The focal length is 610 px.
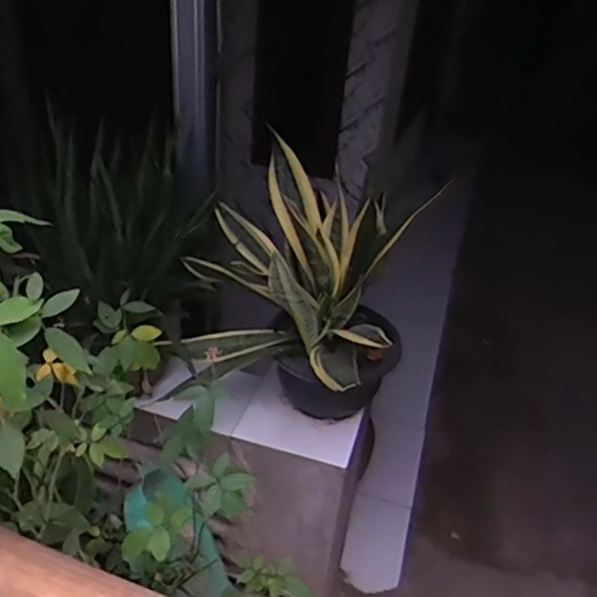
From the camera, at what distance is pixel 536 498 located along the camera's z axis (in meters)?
2.160

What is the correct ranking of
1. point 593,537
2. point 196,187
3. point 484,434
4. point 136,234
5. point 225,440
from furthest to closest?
point 484,434 > point 593,537 > point 196,187 > point 225,440 > point 136,234

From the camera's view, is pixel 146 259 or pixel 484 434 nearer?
pixel 146 259

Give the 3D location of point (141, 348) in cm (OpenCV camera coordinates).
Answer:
(-25.0, 8.0, 96.4)

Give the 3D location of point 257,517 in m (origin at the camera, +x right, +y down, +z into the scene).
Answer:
(-0.090, 0.475, 1.313)

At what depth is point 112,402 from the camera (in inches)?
36.23

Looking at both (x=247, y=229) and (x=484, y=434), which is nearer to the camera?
(x=247, y=229)

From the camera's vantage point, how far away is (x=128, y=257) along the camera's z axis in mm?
1101

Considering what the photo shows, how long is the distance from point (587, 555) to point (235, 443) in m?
1.470

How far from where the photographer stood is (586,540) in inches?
81.02

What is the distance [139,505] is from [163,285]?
414 millimetres

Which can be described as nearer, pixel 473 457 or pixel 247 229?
pixel 247 229

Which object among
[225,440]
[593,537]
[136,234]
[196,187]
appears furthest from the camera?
[593,537]

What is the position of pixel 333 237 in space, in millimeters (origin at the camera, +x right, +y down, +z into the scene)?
(66, -115, 1132)

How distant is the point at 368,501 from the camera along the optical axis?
82.24 inches

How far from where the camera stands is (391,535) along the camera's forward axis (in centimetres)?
203.2

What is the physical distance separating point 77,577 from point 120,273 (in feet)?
2.107

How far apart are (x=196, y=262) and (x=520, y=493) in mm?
1681

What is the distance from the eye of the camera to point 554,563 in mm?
2008

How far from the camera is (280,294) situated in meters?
1.066

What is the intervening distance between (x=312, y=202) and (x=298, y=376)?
1.081 feet

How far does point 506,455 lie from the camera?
227.7 centimetres

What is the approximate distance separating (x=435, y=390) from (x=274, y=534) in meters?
1.207
